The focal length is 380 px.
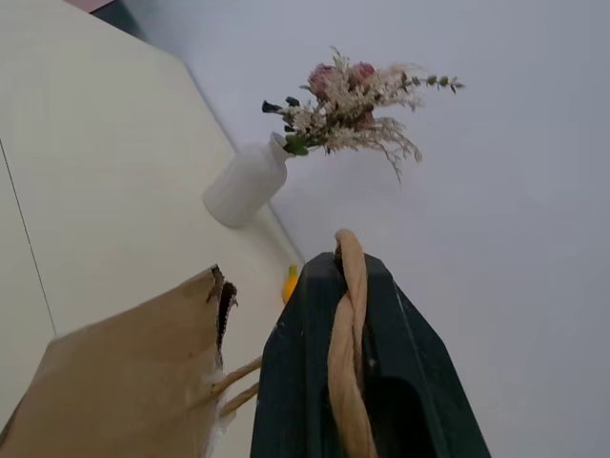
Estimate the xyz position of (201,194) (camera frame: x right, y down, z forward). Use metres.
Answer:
(-0.152, -0.052, 0.587)

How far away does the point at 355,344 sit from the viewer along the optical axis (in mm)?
64

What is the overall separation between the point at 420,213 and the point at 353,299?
551mm

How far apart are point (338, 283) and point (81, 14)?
0.844 meters

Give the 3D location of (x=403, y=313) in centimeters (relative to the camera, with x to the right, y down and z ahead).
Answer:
(1.9, 1.6, 6.9)

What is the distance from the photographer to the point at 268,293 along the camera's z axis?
0.552 m

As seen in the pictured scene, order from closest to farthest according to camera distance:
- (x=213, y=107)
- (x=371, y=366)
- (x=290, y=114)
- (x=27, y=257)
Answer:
(x=371, y=366)
(x=27, y=257)
(x=290, y=114)
(x=213, y=107)

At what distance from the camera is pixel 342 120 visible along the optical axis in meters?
0.460

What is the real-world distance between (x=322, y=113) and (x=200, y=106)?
1.488ft

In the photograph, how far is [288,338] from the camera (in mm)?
67

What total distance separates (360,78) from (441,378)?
0.441 metres

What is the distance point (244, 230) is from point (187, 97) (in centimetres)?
37.7

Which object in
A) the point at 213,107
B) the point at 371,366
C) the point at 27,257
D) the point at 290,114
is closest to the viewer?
the point at 371,366

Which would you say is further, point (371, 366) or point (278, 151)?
point (278, 151)

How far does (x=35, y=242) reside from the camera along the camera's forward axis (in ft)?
1.057

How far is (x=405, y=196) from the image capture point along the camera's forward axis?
1.962 ft

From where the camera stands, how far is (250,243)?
0.600 m

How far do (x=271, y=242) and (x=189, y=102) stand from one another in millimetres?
374

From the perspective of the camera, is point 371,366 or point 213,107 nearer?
point 371,366

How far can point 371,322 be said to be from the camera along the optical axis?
0.066 m

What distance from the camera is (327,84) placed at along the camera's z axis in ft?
1.485

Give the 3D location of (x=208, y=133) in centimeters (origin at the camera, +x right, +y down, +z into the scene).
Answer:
(-18.5, -19.2, 76.7)
